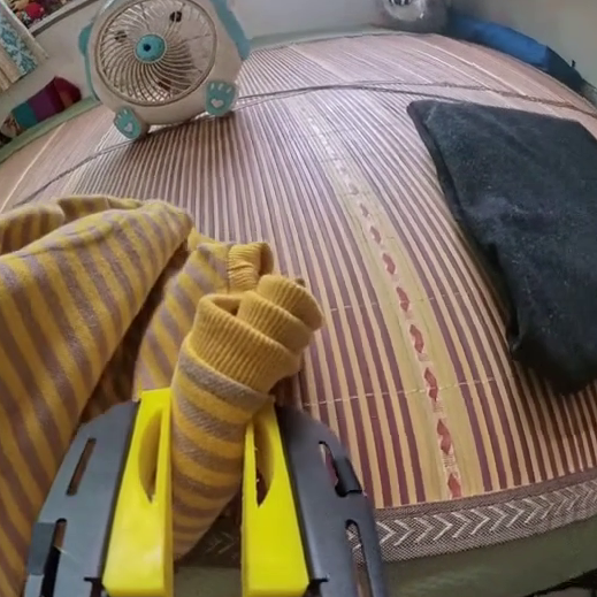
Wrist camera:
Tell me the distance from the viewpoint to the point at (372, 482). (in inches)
Approx. 8.9 in
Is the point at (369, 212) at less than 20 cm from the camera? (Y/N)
N
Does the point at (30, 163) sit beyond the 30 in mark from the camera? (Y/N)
Y
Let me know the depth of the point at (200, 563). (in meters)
Approx. 0.190 m
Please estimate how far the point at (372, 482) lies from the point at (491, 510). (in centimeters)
Approx. 10.7 cm
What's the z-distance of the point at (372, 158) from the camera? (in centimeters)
Approx. 50.9 cm
